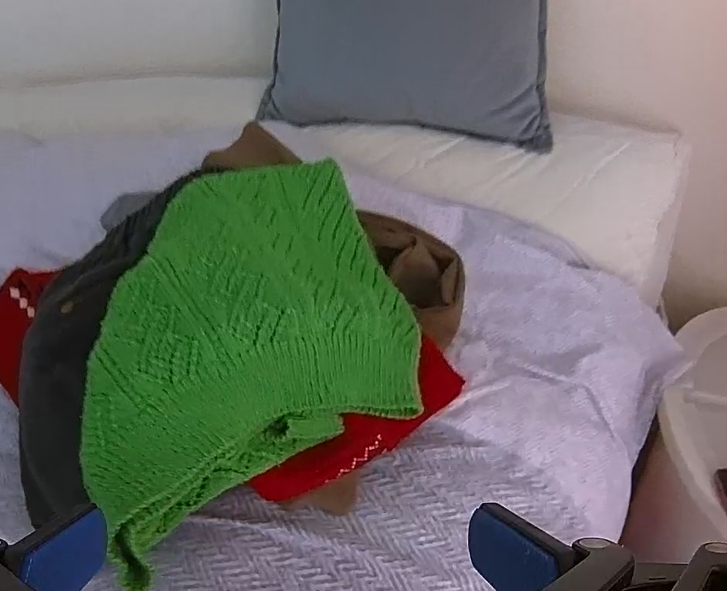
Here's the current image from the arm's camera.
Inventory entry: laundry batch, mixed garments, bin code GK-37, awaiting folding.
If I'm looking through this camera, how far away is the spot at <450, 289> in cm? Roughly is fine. Approximately 54 centimeters
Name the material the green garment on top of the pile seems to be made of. Knitted yarn
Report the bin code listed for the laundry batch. The bin code for the laundry batch is GK-37.
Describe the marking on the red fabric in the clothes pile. The red fabric has a small white zigzag-like pattern on it.
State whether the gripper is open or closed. The gripper is open.
